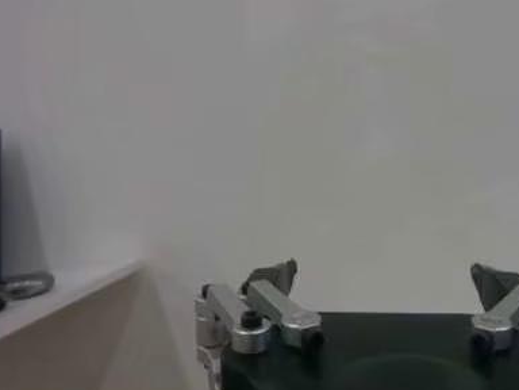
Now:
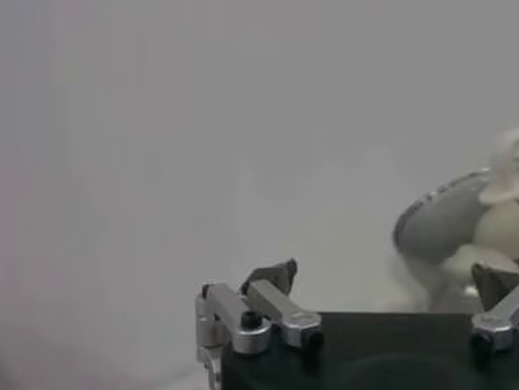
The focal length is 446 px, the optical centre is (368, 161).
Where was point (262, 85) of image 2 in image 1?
[417, 92]
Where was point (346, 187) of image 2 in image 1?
[492, 202]
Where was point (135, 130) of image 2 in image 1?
[297, 126]
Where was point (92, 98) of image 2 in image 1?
[264, 94]
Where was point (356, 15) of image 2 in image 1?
[517, 26]
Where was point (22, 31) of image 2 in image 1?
[217, 34]
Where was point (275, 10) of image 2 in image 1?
[436, 19]
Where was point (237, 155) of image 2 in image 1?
[385, 158]
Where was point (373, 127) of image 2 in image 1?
out of view
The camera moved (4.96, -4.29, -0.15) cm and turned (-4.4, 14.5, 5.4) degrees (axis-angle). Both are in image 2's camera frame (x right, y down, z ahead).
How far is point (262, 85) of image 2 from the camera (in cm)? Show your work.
In image 1: (417, 92)
Lens distortion: small
With the camera's turn undone = (417, 92) rotated by (4.4, -14.5, -5.4) degrees = (295, 57)
Shift in x = 295 − 262 = 33 px
Pixels from centre = 295 − 368 = -73 px
Depth = (focal length × move right − pixels from centre × move ahead) / shift = (446 × 4.96 − (-73) × (-0.15)) / 33 = (2212.16 − 10.95) / 33 = 2201.21 / 33 = 66.7 cm
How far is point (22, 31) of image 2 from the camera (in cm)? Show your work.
In image 1: (217, 34)
Lens distortion: too large to triangulate
Depth ≈ 60.7 cm
